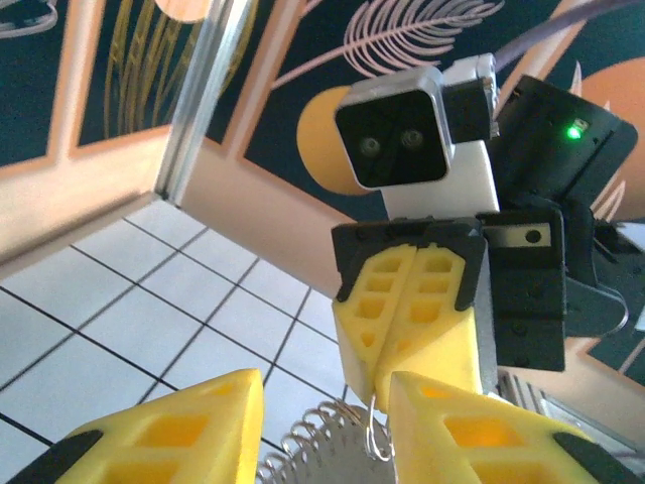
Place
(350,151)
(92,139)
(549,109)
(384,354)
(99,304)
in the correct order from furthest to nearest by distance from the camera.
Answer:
(92,139) → (99,304) → (549,109) → (350,151) → (384,354)

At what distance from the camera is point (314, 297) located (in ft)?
2.159

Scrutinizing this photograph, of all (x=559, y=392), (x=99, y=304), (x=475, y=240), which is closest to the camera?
(x=475, y=240)

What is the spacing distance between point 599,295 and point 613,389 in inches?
26.79

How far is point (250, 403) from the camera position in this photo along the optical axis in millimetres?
79

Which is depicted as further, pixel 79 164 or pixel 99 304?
pixel 79 164

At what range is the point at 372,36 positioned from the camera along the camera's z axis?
58.1 centimetres

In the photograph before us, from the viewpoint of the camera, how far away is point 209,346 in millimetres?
477

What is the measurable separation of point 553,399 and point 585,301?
65.6cm

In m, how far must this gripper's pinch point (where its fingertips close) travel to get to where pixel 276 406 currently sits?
0.394

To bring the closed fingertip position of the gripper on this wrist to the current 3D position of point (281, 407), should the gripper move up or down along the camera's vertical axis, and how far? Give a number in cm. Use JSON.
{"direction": "down", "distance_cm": 15.3}

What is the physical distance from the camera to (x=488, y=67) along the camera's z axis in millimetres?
157

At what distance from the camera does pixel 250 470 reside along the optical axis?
3.17 inches

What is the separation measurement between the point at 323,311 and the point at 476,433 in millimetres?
573

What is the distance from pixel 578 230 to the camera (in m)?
0.229

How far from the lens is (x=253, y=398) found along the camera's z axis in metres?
0.082

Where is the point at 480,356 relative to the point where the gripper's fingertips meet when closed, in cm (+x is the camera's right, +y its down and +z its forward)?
(5.0, 0.2, 3.5)

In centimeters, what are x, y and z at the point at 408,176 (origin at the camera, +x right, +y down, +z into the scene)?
(3.8, -2.9, 17.1)

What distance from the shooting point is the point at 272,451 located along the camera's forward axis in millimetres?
409

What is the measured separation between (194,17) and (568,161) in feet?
1.758

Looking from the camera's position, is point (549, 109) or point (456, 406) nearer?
point (456, 406)

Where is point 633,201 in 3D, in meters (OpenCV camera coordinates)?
(0.470, -0.065, 0.593)

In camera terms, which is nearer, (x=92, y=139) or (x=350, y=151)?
(x=350, y=151)

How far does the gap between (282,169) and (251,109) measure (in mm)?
112

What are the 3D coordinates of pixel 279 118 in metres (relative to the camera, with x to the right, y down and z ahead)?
(-0.068, -0.208, 0.660)

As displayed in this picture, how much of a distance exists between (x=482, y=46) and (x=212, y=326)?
1.736 ft

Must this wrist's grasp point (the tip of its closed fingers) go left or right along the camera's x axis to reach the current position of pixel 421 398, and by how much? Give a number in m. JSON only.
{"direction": "right", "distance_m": 0.018}
